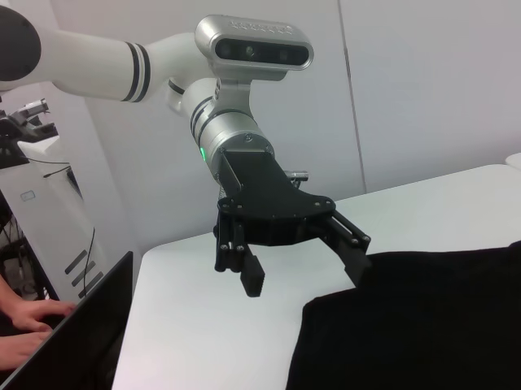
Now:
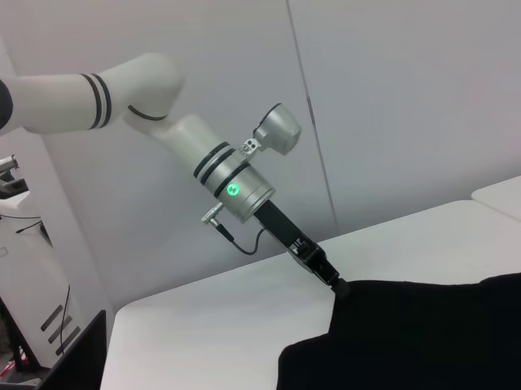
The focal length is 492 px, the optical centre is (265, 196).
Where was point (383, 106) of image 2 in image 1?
[422, 62]
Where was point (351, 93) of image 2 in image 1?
[390, 47]
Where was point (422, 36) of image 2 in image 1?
out of view
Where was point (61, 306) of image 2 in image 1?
[85, 251]
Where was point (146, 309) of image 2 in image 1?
[172, 254]
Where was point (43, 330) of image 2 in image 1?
[67, 273]
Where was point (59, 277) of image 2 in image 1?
[84, 223]
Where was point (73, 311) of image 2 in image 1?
[97, 256]
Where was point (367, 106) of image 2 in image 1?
[405, 61]
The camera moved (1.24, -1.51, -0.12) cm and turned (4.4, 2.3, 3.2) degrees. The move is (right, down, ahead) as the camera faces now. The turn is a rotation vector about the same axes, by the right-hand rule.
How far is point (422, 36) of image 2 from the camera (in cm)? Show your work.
Same point in image 1: out of view, so can't triangulate
Estimated depth ≈ 75.4 cm
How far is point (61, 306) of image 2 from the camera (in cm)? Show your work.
Same point in image 1: (85, 251)
Lens distortion: small
With the camera's turn undone = (85, 251) rotated by (-4.4, -2.3, -3.2) degrees = (64, 302)
Parallax in y = 302 − 306 = -4 px, too small to triangulate
Estimated depth ≈ 203.8 cm
